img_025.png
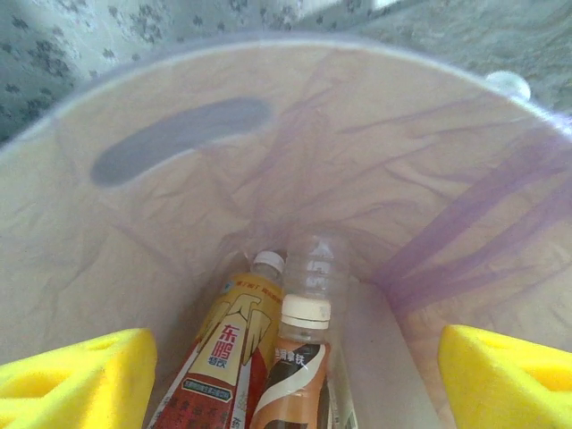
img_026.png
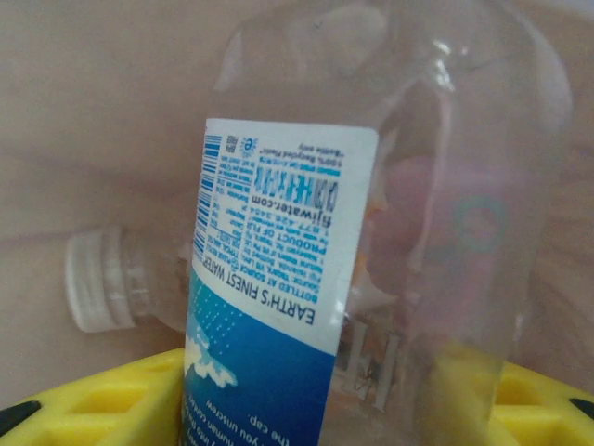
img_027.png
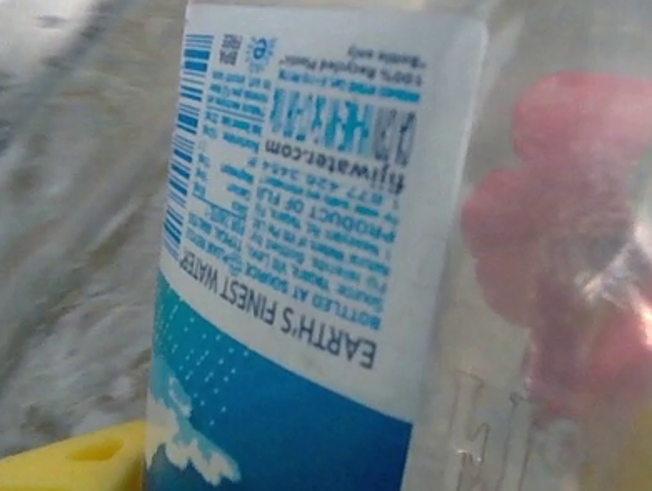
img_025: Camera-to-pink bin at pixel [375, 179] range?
approx. 0.200 m
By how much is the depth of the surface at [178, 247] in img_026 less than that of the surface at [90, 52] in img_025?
0.267 m
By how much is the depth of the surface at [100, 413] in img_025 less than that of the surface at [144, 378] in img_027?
0.301 m
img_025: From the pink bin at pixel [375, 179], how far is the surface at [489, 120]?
approx. 0.075 m
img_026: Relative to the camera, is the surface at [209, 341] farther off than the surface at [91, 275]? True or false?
false
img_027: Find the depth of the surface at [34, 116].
approx. 0.447 m
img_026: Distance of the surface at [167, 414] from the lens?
approx. 0.067 m
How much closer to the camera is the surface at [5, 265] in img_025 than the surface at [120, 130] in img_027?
0.261 m
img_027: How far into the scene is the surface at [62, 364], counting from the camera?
approx. 0.404 m
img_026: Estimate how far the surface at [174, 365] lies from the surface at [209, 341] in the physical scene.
approx. 0.022 m
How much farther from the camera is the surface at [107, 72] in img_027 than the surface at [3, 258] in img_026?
0.290 m
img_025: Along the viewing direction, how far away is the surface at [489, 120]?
approx. 0.131 m
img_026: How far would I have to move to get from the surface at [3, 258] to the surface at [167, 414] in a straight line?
approx. 0.096 m
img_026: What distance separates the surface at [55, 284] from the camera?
approx. 0.139 m
